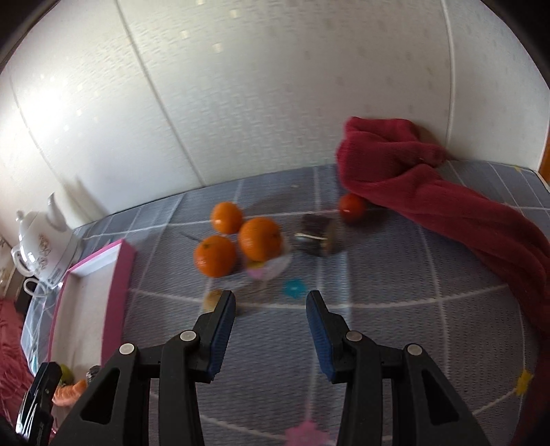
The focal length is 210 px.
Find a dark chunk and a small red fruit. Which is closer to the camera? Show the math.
Dark chunk: at (317, 237), depth ≈ 16.3 cm
Small red fruit: at (351, 207), depth ≈ 18.6 cm
Comparison: 16.3 < 18.6
Closer: dark chunk
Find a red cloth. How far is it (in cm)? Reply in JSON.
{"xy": [447, 199], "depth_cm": 13.1}
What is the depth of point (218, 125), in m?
0.25
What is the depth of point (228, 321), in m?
0.10
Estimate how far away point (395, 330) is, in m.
0.13
